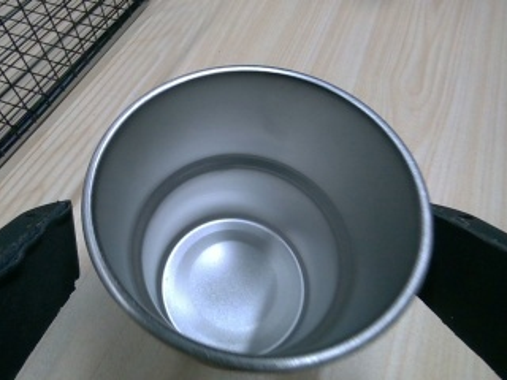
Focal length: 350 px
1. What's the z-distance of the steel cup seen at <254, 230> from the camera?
13.7 centimeters
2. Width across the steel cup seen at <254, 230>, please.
7.0 centimeters
